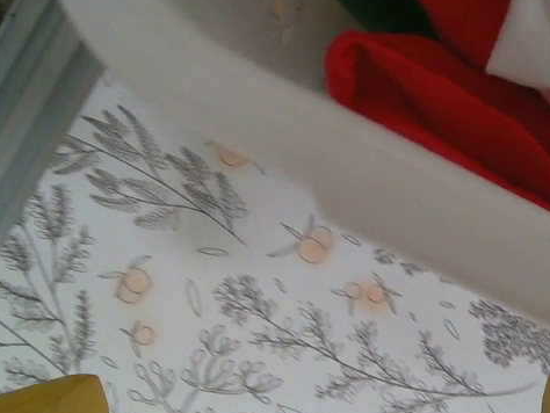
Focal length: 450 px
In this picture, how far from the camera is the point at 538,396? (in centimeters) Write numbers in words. Seventeen centimetres
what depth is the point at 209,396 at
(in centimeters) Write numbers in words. Seventeen centimetres
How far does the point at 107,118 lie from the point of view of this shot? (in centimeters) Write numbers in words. Eighteen centimetres
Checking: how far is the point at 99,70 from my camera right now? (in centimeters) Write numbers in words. Eighteen centimetres
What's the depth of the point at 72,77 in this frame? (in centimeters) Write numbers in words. Eighteen centimetres
